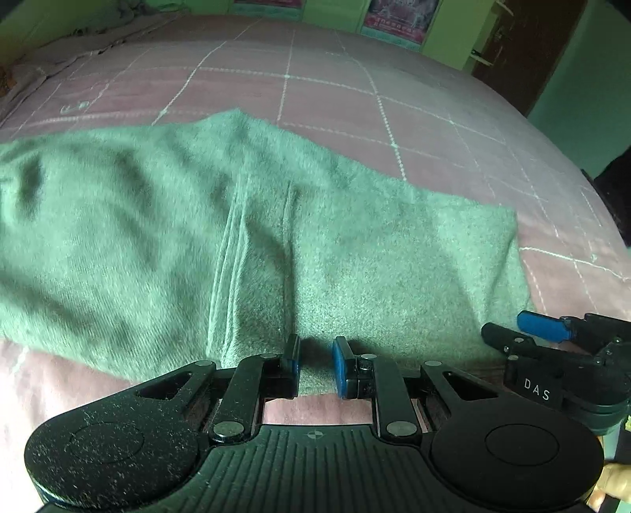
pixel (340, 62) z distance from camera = 0.51 metres.
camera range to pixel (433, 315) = 0.20 metres.
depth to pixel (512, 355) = 0.16 metres.
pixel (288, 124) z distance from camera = 0.32 metres.
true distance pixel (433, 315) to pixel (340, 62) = 0.57 metres.
